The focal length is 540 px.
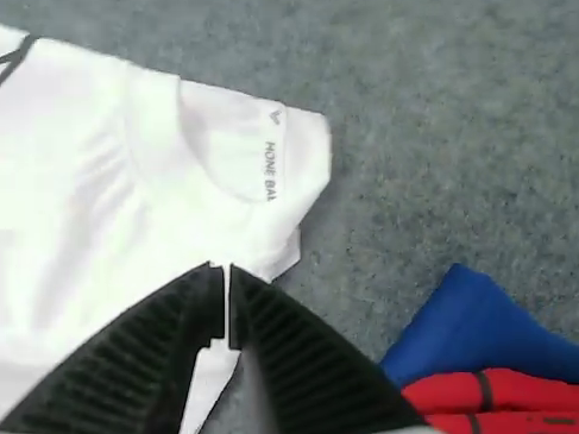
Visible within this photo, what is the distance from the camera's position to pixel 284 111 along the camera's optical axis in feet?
0.738

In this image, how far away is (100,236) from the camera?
22.0 centimetres

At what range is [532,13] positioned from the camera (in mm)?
242

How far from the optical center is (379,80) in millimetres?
234

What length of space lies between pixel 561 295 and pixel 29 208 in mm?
234

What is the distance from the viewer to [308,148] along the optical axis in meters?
0.224

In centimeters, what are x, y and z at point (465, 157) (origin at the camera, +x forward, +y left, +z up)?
(24.1, -7.7, 2.6)

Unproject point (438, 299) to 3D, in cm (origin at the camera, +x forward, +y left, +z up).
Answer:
(22.8, -6.1, -3.4)

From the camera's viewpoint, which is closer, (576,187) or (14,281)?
(14,281)

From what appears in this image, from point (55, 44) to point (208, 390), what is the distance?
0.512 feet

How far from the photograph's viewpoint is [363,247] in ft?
0.777

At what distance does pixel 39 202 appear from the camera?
215mm

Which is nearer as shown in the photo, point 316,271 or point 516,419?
point 516,419

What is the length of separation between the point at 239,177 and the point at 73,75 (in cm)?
7.9

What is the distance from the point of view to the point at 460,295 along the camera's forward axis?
0.225 meters

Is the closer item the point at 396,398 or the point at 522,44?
the point at 396,398

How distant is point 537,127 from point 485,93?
2.8 centimetres

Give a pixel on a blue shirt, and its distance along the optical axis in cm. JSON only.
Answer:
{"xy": [489, 329], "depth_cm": 22.3}
